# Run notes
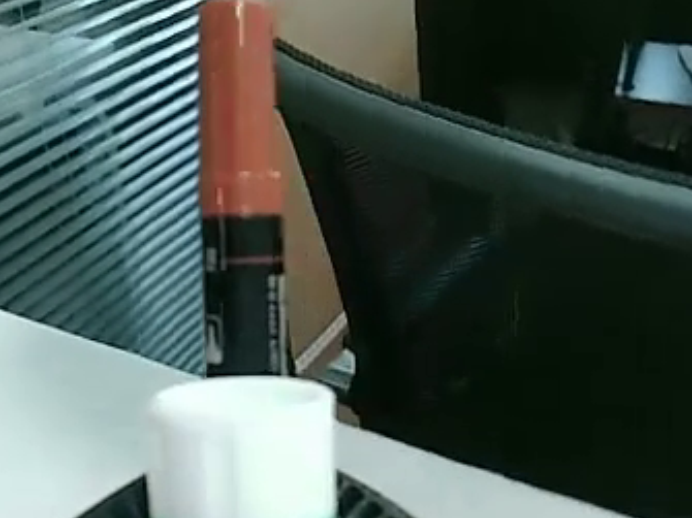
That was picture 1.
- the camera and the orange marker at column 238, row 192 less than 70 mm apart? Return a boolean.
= false
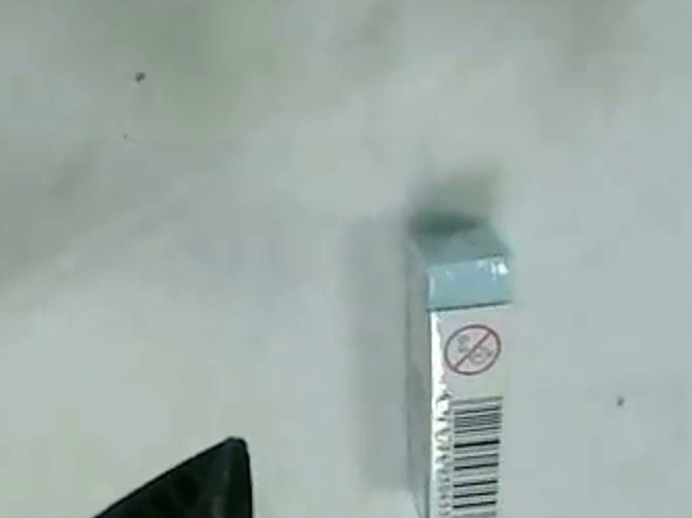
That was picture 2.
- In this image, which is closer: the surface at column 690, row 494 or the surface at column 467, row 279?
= surface at column 467, row 279
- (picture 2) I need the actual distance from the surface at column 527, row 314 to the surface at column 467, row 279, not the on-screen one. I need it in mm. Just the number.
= 22
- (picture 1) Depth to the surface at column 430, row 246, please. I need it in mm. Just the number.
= 529
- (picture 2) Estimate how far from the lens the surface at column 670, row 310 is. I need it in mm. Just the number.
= 193
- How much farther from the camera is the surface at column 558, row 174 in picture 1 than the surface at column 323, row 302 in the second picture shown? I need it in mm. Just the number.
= 196
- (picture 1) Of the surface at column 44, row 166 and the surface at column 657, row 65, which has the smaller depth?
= surface at column 44, row 166
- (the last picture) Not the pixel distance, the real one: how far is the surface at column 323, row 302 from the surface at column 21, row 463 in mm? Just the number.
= 70
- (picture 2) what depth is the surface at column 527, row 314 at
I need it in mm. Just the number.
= 188
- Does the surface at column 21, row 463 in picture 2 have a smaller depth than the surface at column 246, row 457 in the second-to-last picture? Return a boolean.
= false
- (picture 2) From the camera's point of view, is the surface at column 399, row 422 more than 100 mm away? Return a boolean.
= true
